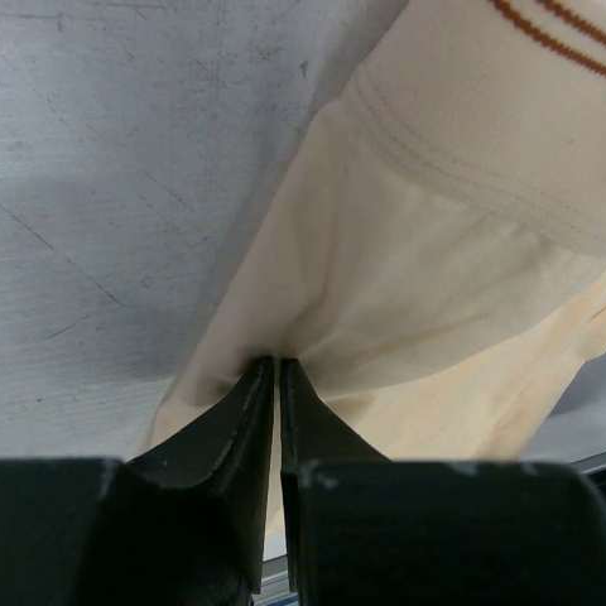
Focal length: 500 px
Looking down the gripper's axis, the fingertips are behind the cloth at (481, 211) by 2.0 centimeters.
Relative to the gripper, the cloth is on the right.
